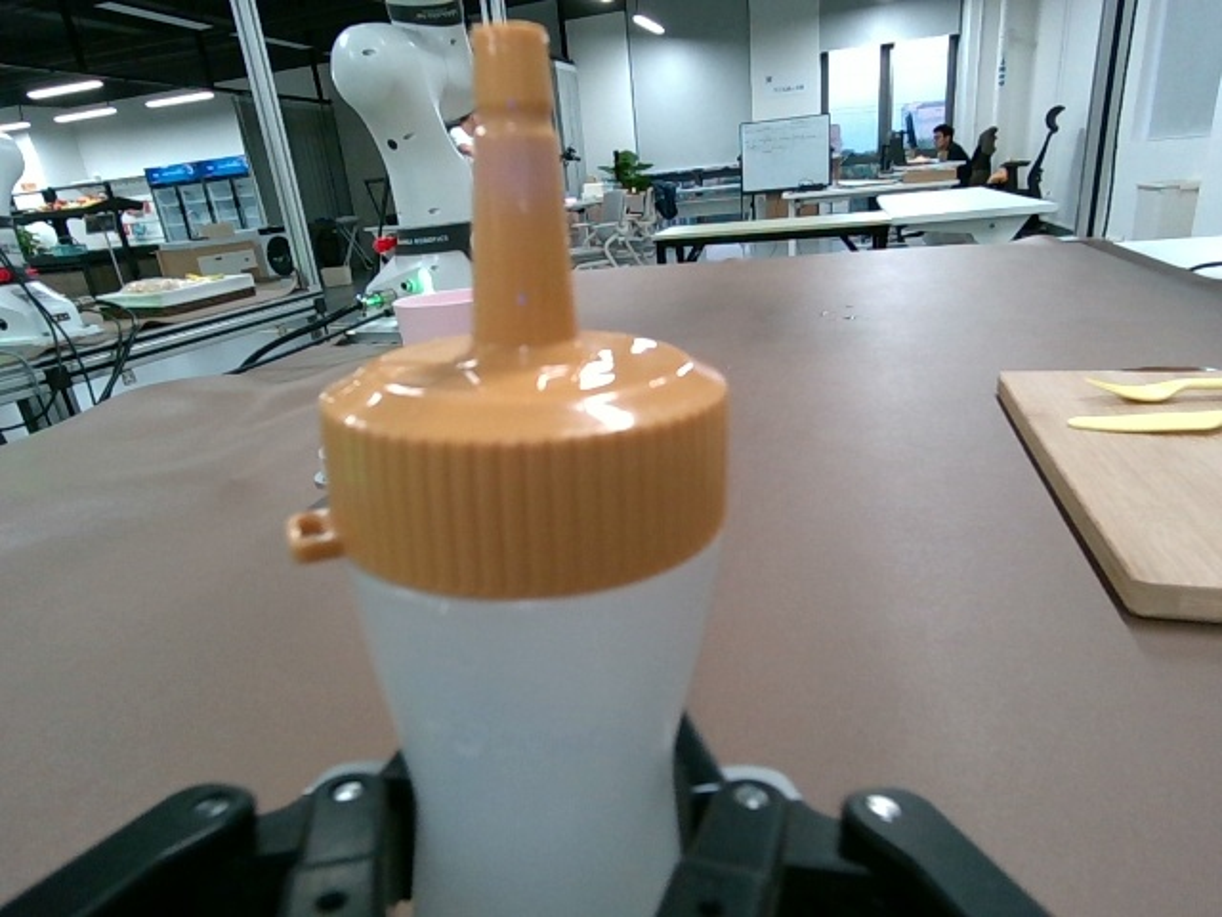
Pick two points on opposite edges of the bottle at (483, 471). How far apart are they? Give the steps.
Actual size: about 4.5 cm
Opposite edges: (323, 450), (727, 505)
Size in pixels = sqrt((727 - 323)^2 + (505 - 450)^2) = 408 px
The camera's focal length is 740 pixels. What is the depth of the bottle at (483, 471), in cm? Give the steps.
Depth = focal length * actual size / size in pixels = 740 * 4.5 / 408 = 8.2 cm
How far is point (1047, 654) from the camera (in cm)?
28.2
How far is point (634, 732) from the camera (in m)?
0.092
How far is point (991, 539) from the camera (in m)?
0.368
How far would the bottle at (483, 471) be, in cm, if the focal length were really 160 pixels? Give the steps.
Depth = focal length * actual size / size in pixels = 160 * 4.5 / 408 = 1.8 cm
